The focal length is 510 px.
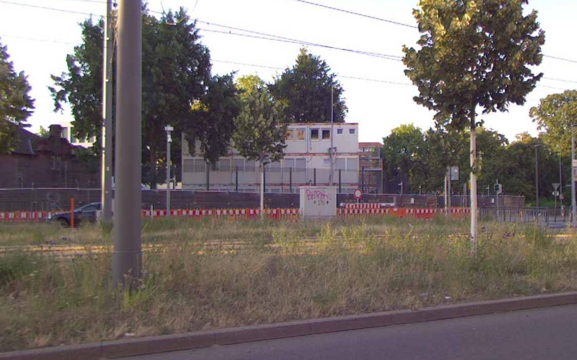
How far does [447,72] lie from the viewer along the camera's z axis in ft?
29.8

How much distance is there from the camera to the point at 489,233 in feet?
33.0

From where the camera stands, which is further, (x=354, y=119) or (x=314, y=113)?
(x=314, y=113)

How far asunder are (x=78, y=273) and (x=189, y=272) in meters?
1.63

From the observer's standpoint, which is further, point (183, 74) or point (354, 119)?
point (354, 119)

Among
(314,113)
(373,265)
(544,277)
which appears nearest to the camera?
(544,277)

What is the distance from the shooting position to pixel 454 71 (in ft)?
28.4

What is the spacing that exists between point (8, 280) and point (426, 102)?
721cm

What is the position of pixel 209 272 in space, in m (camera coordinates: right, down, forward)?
(-1.17, 1.33, 7.65)

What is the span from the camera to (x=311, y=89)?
2254 inches

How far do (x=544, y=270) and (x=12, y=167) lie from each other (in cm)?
5805

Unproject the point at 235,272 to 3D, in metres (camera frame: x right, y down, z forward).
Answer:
(-0.78, 1.33, 7.62)

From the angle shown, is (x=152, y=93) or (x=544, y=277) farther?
(x=152, y=93)

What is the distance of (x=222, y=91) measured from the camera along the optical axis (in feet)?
133

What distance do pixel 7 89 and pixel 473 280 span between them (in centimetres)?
1735

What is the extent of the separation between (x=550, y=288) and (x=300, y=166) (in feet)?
139

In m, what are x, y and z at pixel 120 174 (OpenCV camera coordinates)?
(-2.20, -0.07, 6.83)

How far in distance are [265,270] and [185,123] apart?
37170 mm

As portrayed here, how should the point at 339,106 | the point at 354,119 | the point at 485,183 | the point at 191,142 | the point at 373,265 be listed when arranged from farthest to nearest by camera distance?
the point at 339,106
the point at 485,183
the point at 354,119
the point at 191,142
the point at 373,265

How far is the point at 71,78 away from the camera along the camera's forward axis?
141 ft

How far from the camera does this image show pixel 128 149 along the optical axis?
688 centimetres

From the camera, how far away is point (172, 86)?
1506 inches

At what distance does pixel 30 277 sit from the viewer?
691 centimetres
